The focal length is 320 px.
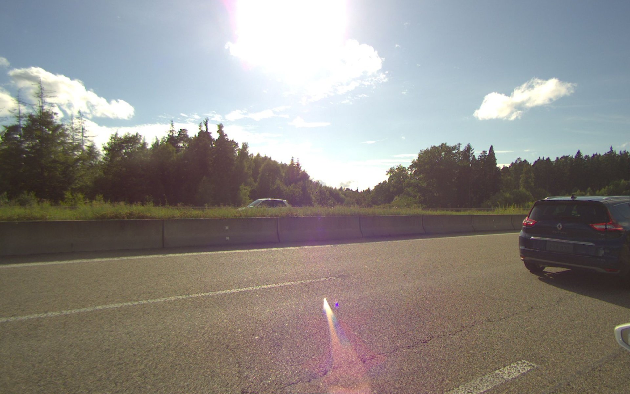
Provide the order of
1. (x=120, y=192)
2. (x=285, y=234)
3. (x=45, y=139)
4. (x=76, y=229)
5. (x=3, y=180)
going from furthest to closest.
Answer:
(x=120, y=192) > (x=45, y=139) > (x=3, y=180) > (x=285, y=234) > (x=76, y=229)

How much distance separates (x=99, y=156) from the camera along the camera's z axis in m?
65.8

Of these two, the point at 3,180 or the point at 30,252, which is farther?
the point at 3,180

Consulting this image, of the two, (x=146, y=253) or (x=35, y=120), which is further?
(x=35, y=120)

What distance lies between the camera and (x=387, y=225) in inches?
530

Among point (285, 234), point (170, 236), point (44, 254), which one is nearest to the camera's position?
point (44, 254)

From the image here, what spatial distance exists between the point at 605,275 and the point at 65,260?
1018cm

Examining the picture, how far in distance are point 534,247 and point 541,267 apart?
1073mm

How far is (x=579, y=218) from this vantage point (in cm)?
495

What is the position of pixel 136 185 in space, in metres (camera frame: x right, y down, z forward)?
(-31.84, -2.42, 56.74)

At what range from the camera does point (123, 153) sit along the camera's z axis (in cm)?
5838

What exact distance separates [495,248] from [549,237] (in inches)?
33.9

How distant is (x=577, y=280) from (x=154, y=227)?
30.9ft

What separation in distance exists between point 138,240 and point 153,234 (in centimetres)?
40

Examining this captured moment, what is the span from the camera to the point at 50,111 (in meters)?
53.9

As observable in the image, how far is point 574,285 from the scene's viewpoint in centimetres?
469

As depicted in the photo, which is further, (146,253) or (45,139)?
(45,139)

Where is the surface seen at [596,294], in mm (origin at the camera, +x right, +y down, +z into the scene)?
(4401, 1438, 5090)

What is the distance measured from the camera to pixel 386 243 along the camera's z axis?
10.4 meters

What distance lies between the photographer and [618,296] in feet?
16.8

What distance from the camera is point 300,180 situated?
248 feet

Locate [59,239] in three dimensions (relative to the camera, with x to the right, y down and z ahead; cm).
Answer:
(-635, 94, 794)

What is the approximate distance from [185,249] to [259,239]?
2.43 meters
